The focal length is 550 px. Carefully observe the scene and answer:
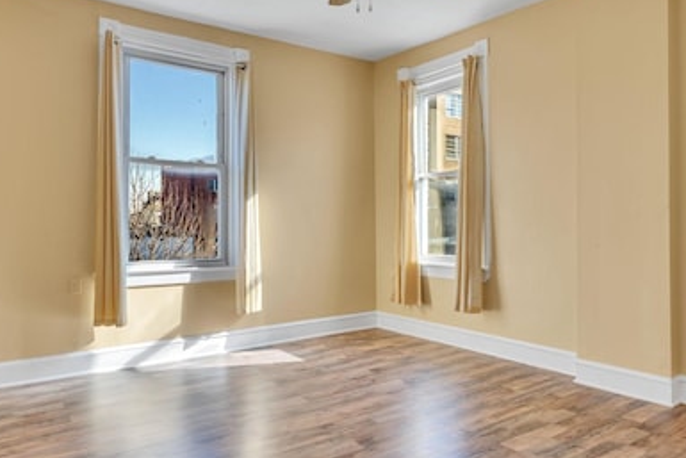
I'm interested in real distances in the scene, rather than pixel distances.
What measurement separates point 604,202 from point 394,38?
8.20 ft

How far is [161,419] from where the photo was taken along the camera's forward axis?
10.6ft

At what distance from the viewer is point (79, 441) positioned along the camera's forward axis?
9.75 feet

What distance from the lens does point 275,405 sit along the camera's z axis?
3.42 metres

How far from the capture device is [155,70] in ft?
15.3

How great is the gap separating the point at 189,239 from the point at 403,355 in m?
2.03

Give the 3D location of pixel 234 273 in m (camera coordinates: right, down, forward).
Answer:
(-0.91, 0.38, 4.89)

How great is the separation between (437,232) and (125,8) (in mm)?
3162

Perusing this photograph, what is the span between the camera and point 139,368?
173 inches

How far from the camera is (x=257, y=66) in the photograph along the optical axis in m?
5.04

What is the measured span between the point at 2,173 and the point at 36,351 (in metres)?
1.23

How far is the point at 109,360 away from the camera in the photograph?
170 inches

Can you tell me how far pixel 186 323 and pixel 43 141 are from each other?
1.70 metres

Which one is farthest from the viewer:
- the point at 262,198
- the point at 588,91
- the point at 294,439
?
the point at 262,198

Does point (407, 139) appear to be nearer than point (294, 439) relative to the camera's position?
No

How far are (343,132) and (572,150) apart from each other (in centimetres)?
242

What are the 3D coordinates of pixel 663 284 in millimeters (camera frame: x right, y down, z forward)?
(1918, 330, 3132)

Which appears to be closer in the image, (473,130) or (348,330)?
(473,130)

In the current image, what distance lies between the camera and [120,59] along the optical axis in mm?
4260

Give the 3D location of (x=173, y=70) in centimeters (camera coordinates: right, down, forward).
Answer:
(-138, -132, 473)

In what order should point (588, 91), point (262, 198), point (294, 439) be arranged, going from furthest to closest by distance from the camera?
point (262, 198) > point (588, 91) > point (294, 439)

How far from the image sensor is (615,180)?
340 cm

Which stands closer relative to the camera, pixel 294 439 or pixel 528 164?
pixel 294 439
